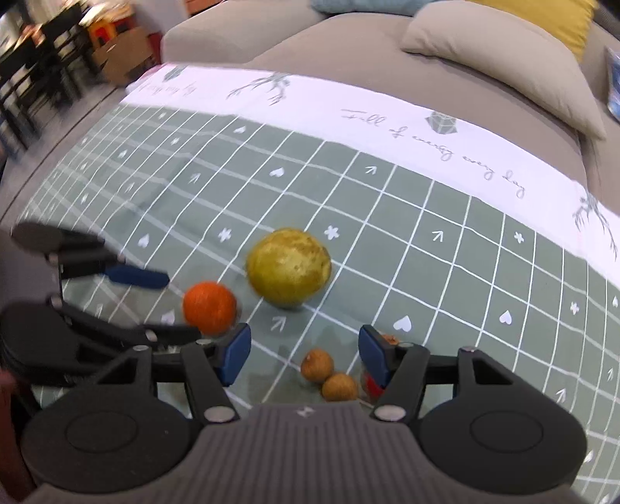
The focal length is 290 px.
The picture puts pixel (324, 304) at a depth of 25 cm.
The range from the camera to pixel (86, 123) is 134 cm.
The segment joining pixel (244, 302) and pixel (273, 266) has a length of 7 cm.
In this image, the depth of pixel (273, 266) is roughly 21 cm.
The distance between the lens and pixel (316, 113) is 38 cm.
Relative to the camera, pixel (244, 302) sits at a depth of 26 cm.
Between pixel (372, 268) and pixel (324, 304), the distance is 6 cm.
Pixel (458, 151) has a depth from the camera of 33 cm.
